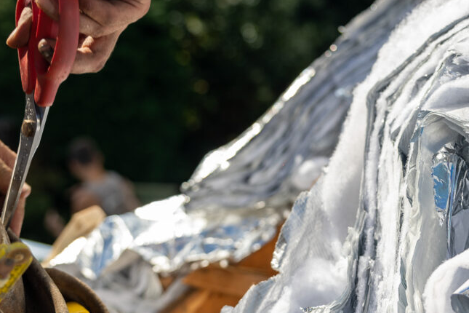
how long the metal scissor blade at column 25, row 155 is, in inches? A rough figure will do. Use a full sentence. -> Judging from the image, the metal scissor blade at column 25, row 155 is about 5 inches long.
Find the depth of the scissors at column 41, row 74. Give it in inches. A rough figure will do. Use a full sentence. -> The scissors at column 41, row 74 lies at roughly 38 inches from the camera.
